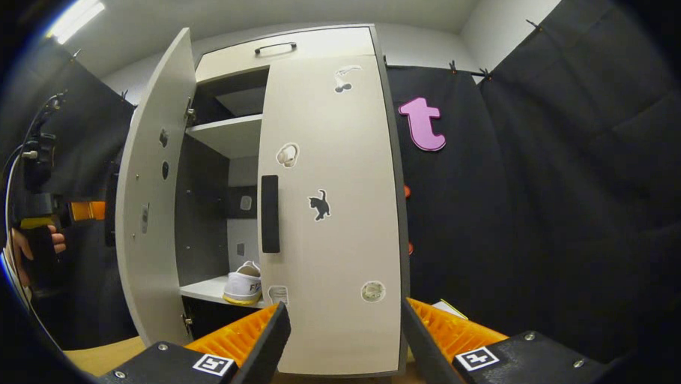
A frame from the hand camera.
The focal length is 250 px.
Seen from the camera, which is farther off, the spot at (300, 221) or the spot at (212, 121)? The spot at (212, 121) lies farther out.
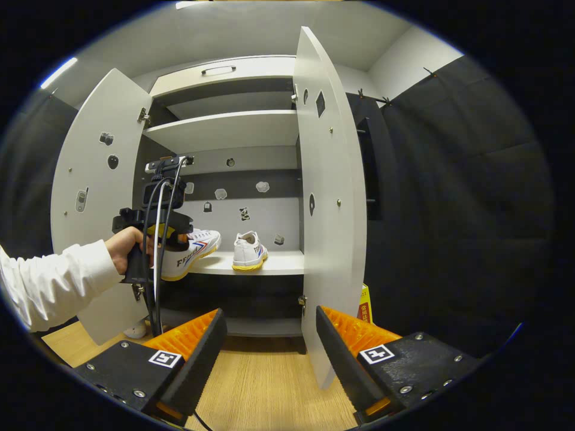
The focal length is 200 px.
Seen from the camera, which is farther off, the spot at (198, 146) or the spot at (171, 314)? The spot at (198, 146) lies farther out.
